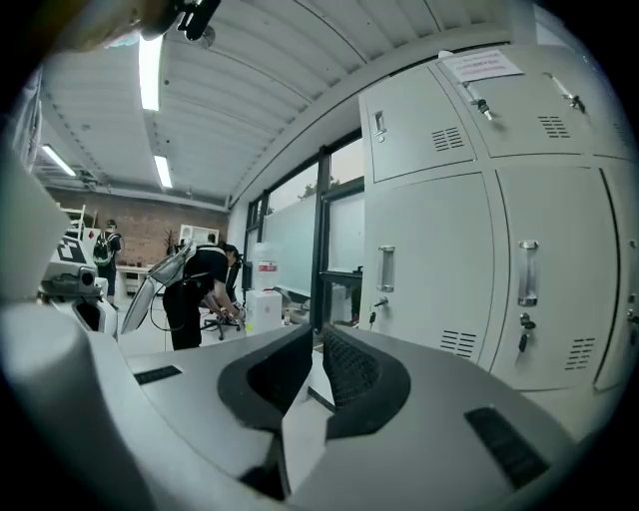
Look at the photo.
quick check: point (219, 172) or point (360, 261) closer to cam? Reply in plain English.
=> Looks like point (360, 261).
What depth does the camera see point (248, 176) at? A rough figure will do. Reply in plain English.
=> Its depth is about 2.7 m.
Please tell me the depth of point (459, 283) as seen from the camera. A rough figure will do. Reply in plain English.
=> Around 0.2 m.
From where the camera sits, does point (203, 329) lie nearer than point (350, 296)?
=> no
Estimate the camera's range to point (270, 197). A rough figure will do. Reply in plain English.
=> Roughly 2.9 m.
